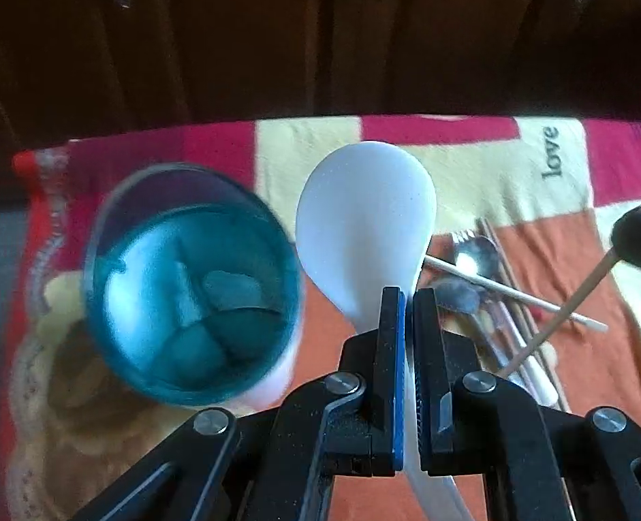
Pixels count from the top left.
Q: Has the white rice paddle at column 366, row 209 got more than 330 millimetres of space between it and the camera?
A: No
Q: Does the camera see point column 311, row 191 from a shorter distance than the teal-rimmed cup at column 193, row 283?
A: Yes
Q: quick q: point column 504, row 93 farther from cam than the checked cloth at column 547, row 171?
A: Yes
